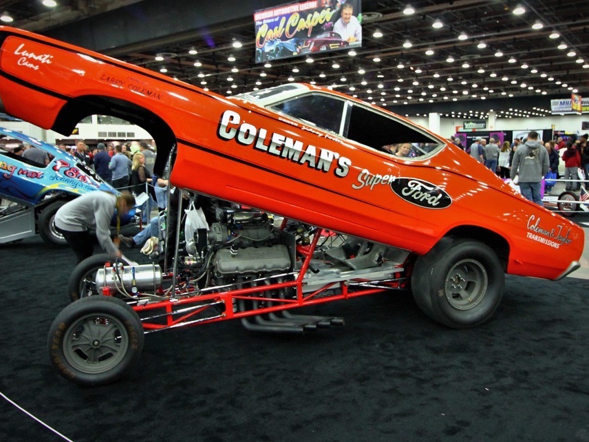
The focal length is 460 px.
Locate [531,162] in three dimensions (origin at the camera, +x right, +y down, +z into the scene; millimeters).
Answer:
(4755, -1188, 9149)

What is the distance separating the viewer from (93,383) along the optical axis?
3239 millimetres

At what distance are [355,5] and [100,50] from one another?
28.0 ft

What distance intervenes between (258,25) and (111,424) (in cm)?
764

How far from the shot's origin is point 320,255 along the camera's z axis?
15.5 feet

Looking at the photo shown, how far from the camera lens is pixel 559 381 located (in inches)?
131

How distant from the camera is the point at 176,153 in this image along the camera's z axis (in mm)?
3259

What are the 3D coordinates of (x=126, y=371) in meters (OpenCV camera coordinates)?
(-1.19, 1.06, 3.30)

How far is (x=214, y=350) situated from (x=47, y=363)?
1308 millimetres

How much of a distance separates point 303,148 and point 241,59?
19.2 m

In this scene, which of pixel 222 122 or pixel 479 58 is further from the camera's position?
pixel 479 58

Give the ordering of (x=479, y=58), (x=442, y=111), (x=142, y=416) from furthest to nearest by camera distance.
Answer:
(x=442, y=111) > (x=479, y=58) > (x=142, y=416)

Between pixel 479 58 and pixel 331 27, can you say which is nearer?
pixel 331 27

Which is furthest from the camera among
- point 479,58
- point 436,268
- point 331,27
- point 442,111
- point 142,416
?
point 442,111

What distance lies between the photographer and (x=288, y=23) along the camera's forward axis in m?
8.21

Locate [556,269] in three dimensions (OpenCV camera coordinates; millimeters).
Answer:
(2550, 467, 4490)

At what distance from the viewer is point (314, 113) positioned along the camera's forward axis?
372cm

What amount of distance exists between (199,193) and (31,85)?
4.22 ft

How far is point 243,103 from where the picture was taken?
3.36 meters

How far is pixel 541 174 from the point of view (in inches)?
365

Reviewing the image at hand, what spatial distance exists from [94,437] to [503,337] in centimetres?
331

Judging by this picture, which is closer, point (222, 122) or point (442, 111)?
point (222, 122)

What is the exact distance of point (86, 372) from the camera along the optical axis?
10.7 ft
